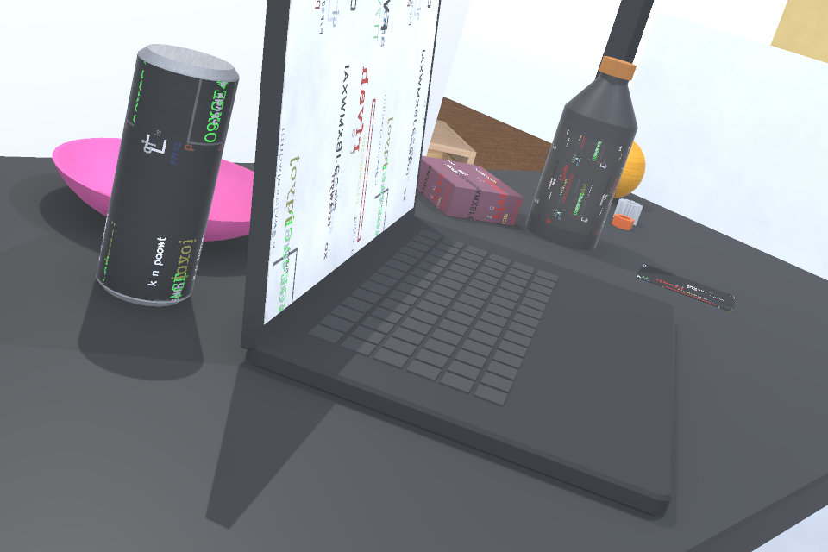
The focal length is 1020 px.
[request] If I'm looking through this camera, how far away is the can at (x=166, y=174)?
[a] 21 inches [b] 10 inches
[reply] a
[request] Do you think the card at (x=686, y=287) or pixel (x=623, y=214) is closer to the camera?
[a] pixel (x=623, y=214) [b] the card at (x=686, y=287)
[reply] b
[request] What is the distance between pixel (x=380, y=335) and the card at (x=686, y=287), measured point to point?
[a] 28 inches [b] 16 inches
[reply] b
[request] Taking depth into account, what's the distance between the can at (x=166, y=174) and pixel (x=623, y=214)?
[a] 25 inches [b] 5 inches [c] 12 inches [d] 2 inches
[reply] a
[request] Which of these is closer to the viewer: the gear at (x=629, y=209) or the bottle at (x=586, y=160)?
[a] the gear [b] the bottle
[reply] b
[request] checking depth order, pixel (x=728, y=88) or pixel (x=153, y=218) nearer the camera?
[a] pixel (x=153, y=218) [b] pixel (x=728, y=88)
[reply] a
